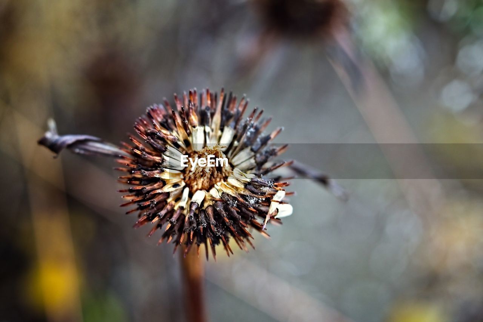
The Euclidean distance from the flower center disc at <206, 171> to the dried flower head at <197, 186> measures 0.3 centimeters.
The flower center disc at <206, 171> lies at roughly 11.0 centimeters from the camera.
The camera is separated from the dried flower head at <197, 186> by 11.0 centimeters.
The surface at <94, 147> has a depth from the camera of 12.3 centimeters.
The picture puts the surface at <233, 176> at a depth of 11.2 centimeters.
distance from the surface at <94, 147> to the surface at <197, 168> is roughly 2.6 centimeters
